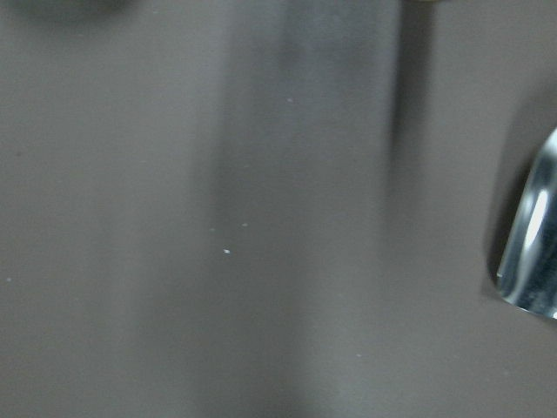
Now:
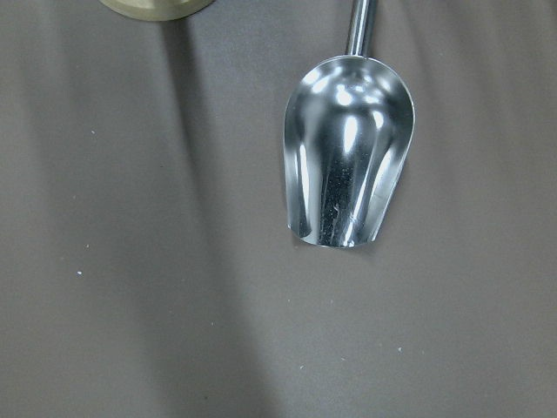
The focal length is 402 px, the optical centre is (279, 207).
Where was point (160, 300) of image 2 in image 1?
[308, 310]
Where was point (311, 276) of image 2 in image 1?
[493, 338]
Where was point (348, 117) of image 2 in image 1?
out of view
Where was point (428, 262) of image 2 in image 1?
out of view
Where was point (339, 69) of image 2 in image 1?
out of view
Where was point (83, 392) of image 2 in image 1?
[190, 386]
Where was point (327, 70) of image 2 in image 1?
out of view
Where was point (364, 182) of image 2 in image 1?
out of view
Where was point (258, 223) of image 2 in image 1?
[449, 257]
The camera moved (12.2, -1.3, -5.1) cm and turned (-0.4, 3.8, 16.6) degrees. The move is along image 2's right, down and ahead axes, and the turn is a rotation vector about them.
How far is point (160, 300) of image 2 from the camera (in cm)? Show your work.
Match in image 1: (308, 310)
Lens distortion: small
Without the rotation = (308, 310) rotated by (0.4, -3.8, -16.6) degrees = (309, 298)
Shift in x = 309 - 160 = 149 px
Pixels from centre = 309 - 279 = 30 px
Depth = (focal length · move right - pixels from centre · move ahead) / shift = (402 · 12.2 - 30 · (-5.1)) / 149 = (4904.4 - (-153)) / 149 = 5057.4 / 149 = 33.9 cm
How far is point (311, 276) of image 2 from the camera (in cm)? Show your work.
Match in image 1: (493, 338)
Lens distortion: small
Without the rotation = (493, 338) rotated by (0.4, -3.8, -16.6) degrees = (487, 270)
Shift in x = 487 - 311 = 176 px
Pixels from centre = 487 - 279 = 208 px
Depth = (focal length · move right - pixels from centre · move ahead) / shift = (402 · 12.2 - 208 · (-5.1)) / 176 = (4904.4 - (-1060.8)) / 176 = 5965.2 / 176 = 33.9 cm
